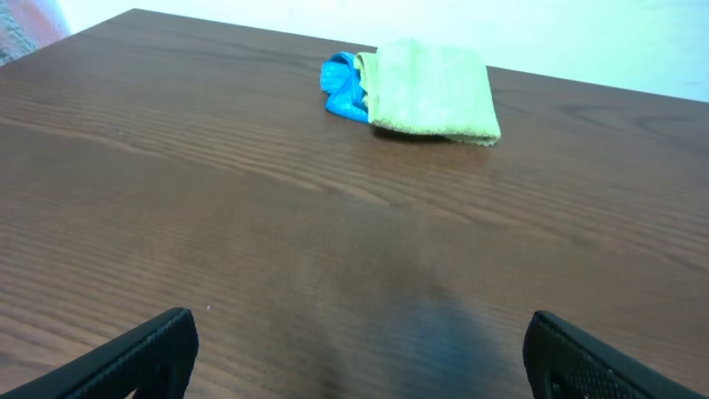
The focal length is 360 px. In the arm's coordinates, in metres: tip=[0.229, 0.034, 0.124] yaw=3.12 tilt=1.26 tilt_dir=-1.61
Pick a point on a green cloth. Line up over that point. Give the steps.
Green cloth: at (424, 83)
Where the gripper would land: below the image
Error right in the image ≈ 0.076 m
Error up in the image ≈ 0.316 m
Image right, in the arm's axes = (cos(yaw), sin(yaw)) = (cos(3.12), sin(3.12)) = (-1.000, 0.022)
Image up, in the arm's axes = (-sin(yaw), cos(yaw)) = (-0.022, -1.000)
Move = error right × image right + error up × image up = 0.076 × (-1.000, 0.022) + 0.316 × (-0.022, -1.000) = (-0.083, -0.314) m
New position = tip + move = (0.229, 0.034) + (-0.083, -0.314) = (0.146, -0.280) m
Length of the move = √((-0.083)² + (-0.314)²) = 0.325 m
Lined up already (within 0.02 m)? 0.325 ≥ 0.02, so no
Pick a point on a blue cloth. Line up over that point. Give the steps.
Blue cloth: at (346, 105)
Where the gripper would land: below the image
Error right in the image ≈ -0.005 m
Error up in the image ≈ 0.328 m
Image right, in the arm's axes = (cos(yaw), sin(yaw)) = (cos(3.12), sin(3.12)) = (-1.000, 0.022)
Image up, in the arm's axes = (-sin(yaw), cos(yaw)) = (-0.022, -1.000)
Move = error right × image right + error up × image up = -0.005 × (-1.000, 0.022) + 0.328 × (-0.022, -1.000) = (-0.002, -0.328) m
New position = tip + move = (0.229, 0.034) + (-0.002, -0.328) = (0.227, -0.294) m
Length of the move = √((-0.002)² + (-0.328)²) = 0.328 m
Lined up already (within 0.02 m)? 0.328 ≥ 0.02, so no
